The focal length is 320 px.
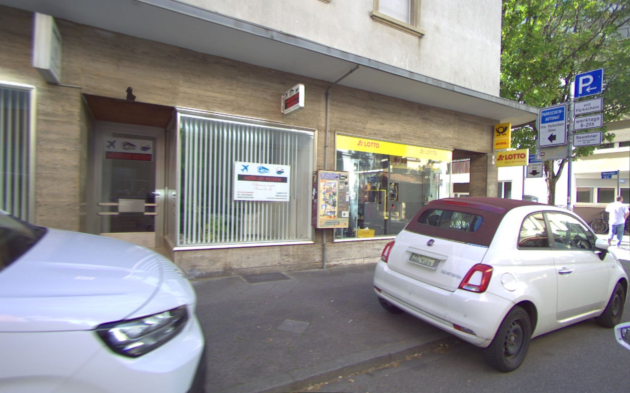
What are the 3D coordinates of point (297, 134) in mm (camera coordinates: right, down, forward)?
(-425, -1300, 6725)

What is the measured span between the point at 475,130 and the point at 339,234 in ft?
16.3

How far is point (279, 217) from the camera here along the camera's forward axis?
23.3 feet

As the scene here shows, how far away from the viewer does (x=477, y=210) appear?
3250mm

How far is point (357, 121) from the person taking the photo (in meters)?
6.66

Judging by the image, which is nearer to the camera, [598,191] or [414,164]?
[414,164]

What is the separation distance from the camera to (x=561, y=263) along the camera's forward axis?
3.29 m

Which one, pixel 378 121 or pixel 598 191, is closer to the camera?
pixel 378 121

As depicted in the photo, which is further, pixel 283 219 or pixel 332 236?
pixel 283 219

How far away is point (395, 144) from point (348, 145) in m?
1.28

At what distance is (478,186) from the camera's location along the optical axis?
29.5 feet

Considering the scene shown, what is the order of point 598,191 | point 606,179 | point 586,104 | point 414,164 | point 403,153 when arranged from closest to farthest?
point 586,104
point 403,153
point 414,164
point 606,179
point 598,191

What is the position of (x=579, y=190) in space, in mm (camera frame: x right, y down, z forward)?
(16926, -552, 20876)

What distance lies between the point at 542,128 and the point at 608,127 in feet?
47.3

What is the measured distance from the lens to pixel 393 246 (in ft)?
12.0

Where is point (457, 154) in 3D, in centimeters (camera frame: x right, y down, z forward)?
(430, -130, 993)

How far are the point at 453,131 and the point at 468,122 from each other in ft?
2.05

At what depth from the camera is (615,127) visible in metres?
16.1

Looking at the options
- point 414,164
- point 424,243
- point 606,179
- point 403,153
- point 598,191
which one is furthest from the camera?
point 598,191

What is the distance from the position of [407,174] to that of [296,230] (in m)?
3.17

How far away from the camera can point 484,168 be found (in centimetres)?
891

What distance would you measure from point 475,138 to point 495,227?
637 cm

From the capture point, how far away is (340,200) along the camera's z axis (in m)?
6.05
